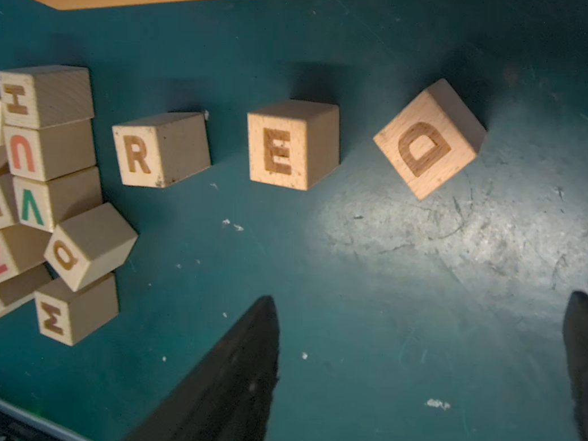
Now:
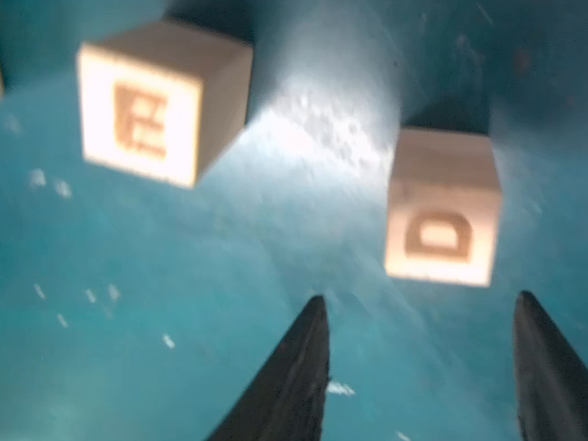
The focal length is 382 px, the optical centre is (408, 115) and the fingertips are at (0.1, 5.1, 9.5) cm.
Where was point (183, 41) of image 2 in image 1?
[298, 106]
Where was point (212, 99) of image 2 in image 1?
[313, 133]
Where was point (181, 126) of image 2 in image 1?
[297, 149]
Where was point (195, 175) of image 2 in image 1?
[307, 183]
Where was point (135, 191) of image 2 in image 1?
[278, 222]
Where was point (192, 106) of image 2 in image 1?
[302, 136]
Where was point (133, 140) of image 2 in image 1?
[274, 162]
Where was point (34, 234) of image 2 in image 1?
[223, 266]
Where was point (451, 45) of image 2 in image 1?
[459, 75]
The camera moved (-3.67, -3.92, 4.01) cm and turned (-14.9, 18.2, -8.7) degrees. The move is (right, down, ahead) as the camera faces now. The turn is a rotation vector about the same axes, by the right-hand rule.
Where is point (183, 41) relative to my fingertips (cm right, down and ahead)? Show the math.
Match in image 1: (298, 106)
Lens distortion: small
Corrected for the turn = (298, 106) rotated by (14.9, -18.2, 8.7) degrees = (149, -39)
Disparity in y = -39 - 41 = -80 px
Pixels from centre = -39 - 115 = -154 px
Depth = (focal length × move down - pixels from centre × move ahead) / disparity = (382 × (-3.92) - (-154) × 4.01) / (-80) = (-1497.44 - (-617.54)) / (-80) = -879.9 / (-80) = 11.0 cm
Right of the camera = (x - centre x) × depth / focal length = (183 - 408) × 11.0 / 382 = -6.5 cm
Down from the camera = (y - centre y) × depth / focal length = (41 - 115) × 11.0 / 382 = -2.1 cm
From the fingertips = (right, down, depth) - fingertips = (-6.5, -2.1, 11.0) - (0.1, 5.1, 9.5) = (-6.6, -7.2, 1.5) cm
Would the fingertips close on that exact spot? no
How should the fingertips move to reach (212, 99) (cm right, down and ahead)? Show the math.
Match in image 1: (313, 133)
Lens distortion: small
Corrected for the turn = (313, 133) rotated by (14.9, -18.2, 8.7) degrees = (169, -1)
Disparity in y = -1 - 99 = -100 px
Pixels from centre = -1 - 115 = -116 px
Depth = (focal length × move down - pixels from centre × move ahead) / disparity = (382 × (-3.92) - (-116) × 4.01) / (-100) = (-1497.44 - (-465.16)) / (-100) = -1032.28 / (-100) = 10.3 cm
Right of the camera = (x - centre x) × depth / focal length = (212 - 408) × 10.3 / 382 = -5.3 cm
Down from the camera = (y - centre y) × depth / focal length = (99 - 115) × 10.3 / 382 = -0.4 cm
From the fingertips = (right, down, depth) - fingertips = (-5.3, -0.4, 10.3) - (0.1, 5.1, 9.5) = (-5.4, -5.5, 0.8) cm
Would the fingertips close on that exact spot? no
